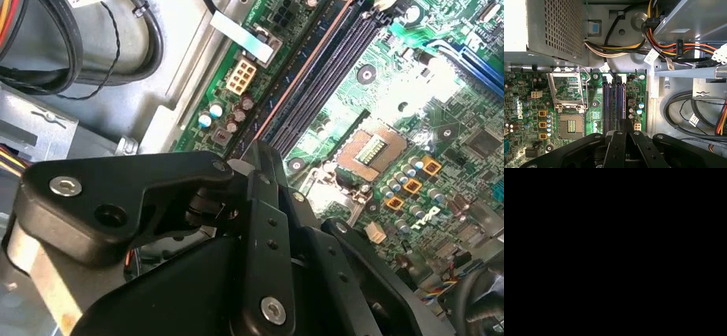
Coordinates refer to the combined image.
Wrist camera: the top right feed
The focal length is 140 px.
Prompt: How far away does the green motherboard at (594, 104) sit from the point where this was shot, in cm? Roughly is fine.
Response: 22 centimetres

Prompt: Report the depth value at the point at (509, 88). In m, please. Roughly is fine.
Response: 0.22 metres

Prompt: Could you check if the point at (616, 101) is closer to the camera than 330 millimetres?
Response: Yes

